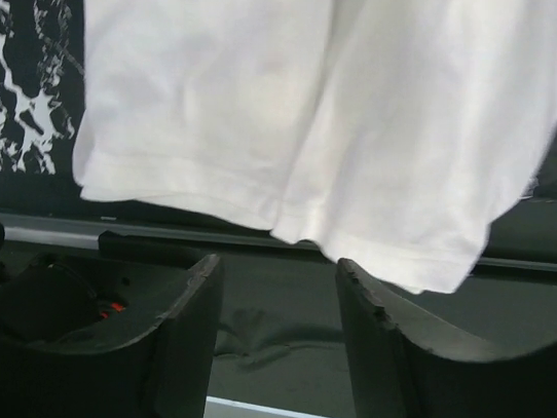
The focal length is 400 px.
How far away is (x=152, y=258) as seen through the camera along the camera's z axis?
25.5 cm

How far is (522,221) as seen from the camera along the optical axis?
194mm

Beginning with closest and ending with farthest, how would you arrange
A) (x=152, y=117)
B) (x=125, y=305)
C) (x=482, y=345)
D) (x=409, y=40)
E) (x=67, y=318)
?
(x=482, y=345) → (x=409, y=40) → (x=152, y=117) → (x=67, y=318) → (x=125, y=305)

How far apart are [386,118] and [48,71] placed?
188 millimetres

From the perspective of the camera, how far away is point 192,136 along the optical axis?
0.206m

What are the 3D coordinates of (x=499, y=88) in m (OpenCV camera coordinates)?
(0.093, -0.050, 0.166)

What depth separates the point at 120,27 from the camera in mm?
195

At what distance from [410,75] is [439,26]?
0.022 metres

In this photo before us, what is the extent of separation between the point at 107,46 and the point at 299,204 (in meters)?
0.121

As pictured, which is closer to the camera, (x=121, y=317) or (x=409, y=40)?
(x=121, y=317)

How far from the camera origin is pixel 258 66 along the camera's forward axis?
19.8 centimetres

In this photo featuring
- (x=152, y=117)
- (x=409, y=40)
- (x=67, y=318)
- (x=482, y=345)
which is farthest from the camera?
(x=67, y=318)

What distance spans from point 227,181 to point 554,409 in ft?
0.627

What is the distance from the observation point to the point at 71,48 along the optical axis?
0.718ft

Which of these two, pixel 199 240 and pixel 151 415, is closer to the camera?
pixel 151 415

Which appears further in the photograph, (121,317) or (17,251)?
(17,251)

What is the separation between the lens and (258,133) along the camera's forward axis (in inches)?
8.26

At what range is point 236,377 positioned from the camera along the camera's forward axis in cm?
27.4

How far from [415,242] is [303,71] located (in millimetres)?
99

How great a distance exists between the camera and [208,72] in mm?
202

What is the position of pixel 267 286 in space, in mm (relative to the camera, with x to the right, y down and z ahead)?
(-6, 47, 242)

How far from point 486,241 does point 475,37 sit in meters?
0.100

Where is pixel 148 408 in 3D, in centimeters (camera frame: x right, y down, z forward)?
(-2.6, 4.0, 7.9)
